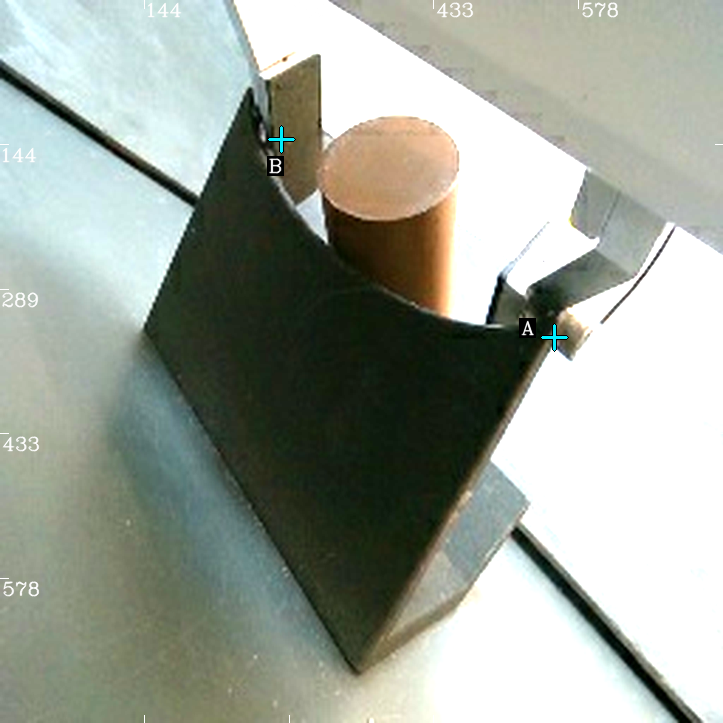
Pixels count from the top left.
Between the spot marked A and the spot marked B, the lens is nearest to the spot marked A.
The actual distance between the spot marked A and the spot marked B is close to 9.9 cm.
